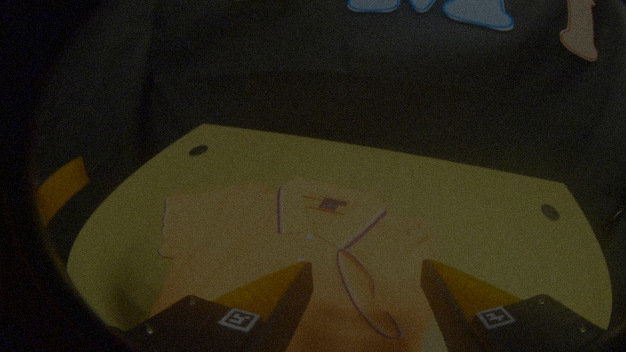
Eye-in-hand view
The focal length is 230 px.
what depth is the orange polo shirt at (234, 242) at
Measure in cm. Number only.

30.1

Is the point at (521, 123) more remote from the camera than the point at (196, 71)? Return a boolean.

false

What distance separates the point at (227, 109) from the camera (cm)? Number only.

61.9

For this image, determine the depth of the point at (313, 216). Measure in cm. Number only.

33.2

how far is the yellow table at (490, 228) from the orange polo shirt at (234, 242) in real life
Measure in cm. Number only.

40.4

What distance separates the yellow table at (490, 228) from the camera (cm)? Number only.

26.7

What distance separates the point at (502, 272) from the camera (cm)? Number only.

20.0

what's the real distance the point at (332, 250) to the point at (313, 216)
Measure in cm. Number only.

7.1

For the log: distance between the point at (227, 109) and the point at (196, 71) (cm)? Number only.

20.5

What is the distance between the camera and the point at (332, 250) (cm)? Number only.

28.1

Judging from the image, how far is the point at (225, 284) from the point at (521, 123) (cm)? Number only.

64.4

